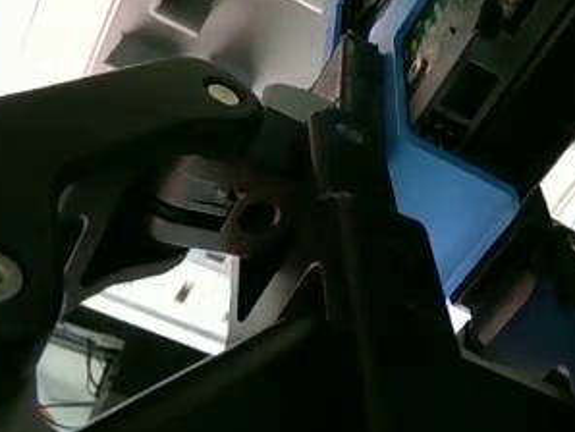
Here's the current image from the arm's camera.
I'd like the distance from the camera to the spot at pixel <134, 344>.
Roughly 55.8 in.
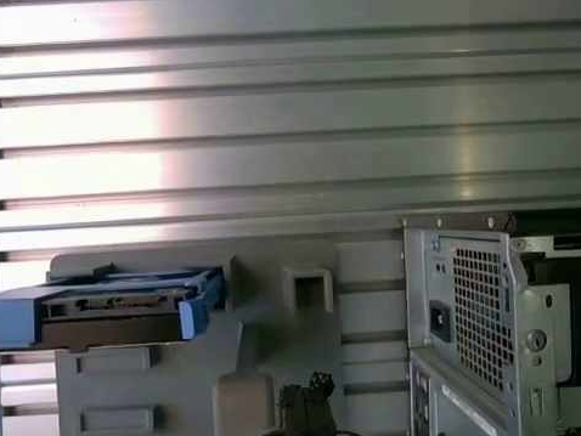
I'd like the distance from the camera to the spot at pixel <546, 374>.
Roughly 8.3 in.
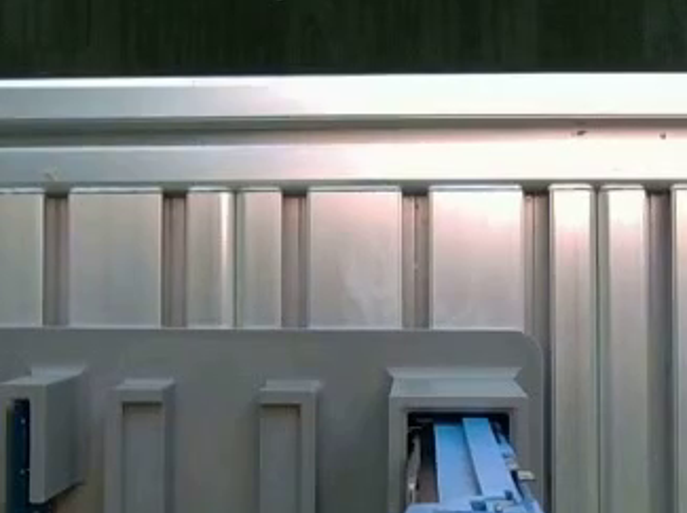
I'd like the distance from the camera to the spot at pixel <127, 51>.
Roughly 44.3 in.
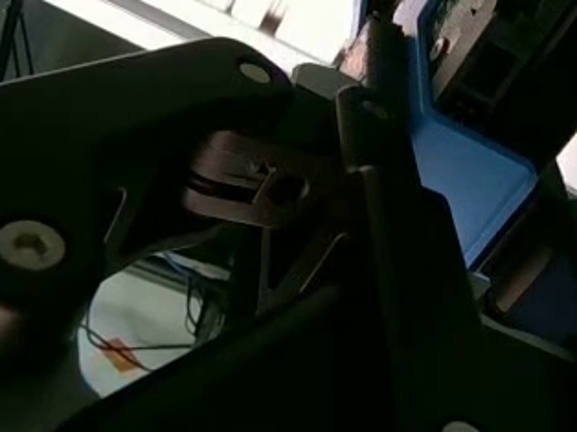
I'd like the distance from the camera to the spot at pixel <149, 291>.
Roughly 55.6 in.
